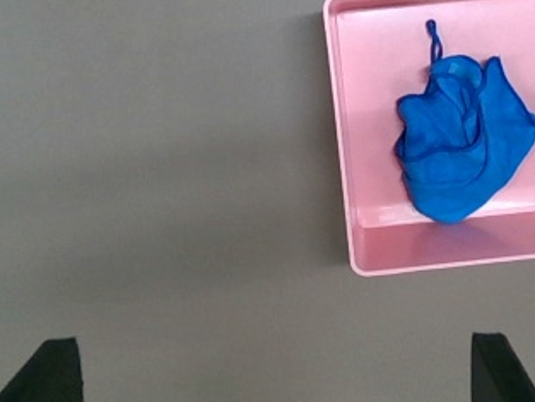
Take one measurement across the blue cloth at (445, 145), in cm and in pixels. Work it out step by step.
Physical size: about 15.8 cm
Opposite edges: (414, 202), (496, 56)
Size in the image = sqrt((496 - 414)^2 + (202 - 56)^2) = 167 px
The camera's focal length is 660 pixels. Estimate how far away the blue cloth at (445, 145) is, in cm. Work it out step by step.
Distance from the camera = focal length * physical size / size in the image = 660 * 15.8 / 167 = 62.4 cm
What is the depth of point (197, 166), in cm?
65.7
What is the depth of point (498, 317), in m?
0.673
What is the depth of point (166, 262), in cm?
67.1
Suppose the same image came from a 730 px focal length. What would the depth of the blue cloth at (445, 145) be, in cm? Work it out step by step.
Distance from the camera = focal length * physical size / size in the image = 730 * 15.8 / 167 = 69.1 cm
